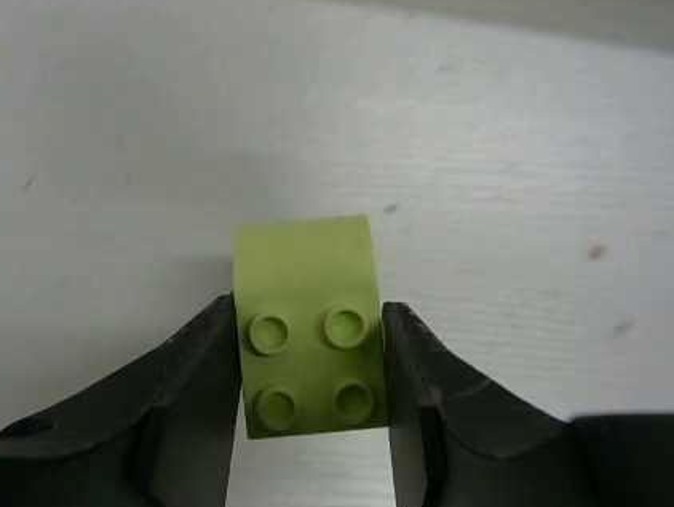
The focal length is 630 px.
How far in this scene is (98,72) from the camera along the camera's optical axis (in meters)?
0.19

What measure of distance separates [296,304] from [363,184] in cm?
7.2

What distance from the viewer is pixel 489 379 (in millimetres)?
96

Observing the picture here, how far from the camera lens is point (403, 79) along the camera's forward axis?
0.656 ft

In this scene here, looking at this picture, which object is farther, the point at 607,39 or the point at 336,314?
the point at 607,39

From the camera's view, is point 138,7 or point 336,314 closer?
point 336,314

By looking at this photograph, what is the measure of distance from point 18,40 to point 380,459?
0.17 metres

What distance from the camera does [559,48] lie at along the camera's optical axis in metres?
0.20

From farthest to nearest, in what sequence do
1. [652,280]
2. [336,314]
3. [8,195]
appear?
1. [652,280]
2. [8,195]
3. [336,314]

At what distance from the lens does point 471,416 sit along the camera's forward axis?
79 mm

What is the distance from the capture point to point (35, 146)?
18.8 centimetres

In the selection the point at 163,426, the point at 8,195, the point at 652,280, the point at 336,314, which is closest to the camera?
the point at 163,426

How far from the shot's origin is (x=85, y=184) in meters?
0.19

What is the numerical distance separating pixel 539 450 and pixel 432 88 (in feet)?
0.57

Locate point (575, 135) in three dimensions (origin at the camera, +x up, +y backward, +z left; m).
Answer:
(0.039, -0.206, -0.080)

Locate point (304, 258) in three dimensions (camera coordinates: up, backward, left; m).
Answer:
(-0.001, -0.139, 0.007)

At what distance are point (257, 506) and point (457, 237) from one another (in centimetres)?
10.5

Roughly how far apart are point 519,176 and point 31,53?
0.16 metres

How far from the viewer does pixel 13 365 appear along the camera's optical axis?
187mm

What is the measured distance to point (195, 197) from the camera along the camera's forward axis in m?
0.19

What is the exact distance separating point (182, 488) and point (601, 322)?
162 mm

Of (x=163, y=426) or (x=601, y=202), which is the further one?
(x=601, y=202)

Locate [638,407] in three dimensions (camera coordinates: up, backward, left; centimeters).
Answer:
(-5.2, -20.8, -10.1)
